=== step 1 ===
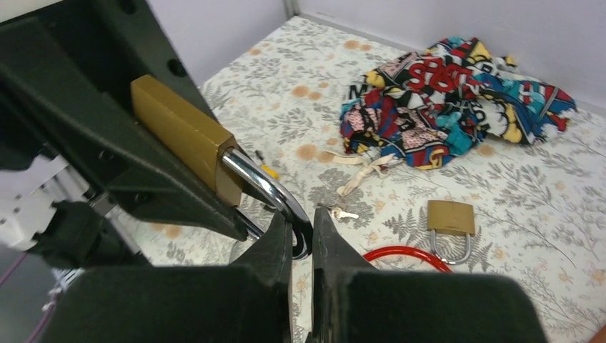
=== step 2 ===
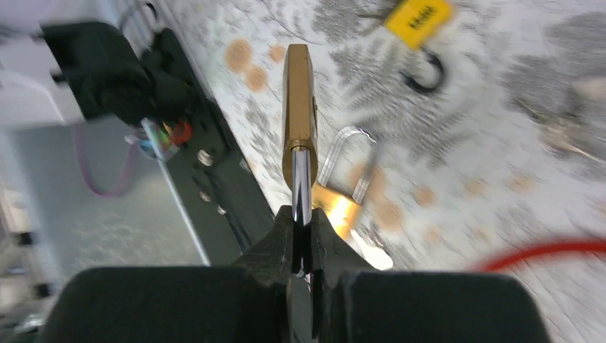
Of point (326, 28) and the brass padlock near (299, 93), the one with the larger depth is point (326, 28).
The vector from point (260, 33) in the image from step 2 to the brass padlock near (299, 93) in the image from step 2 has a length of twenty-six centimetres.
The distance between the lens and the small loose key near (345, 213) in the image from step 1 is fifty-one centimetres.
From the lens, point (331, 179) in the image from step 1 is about fifty-six centimetres away.
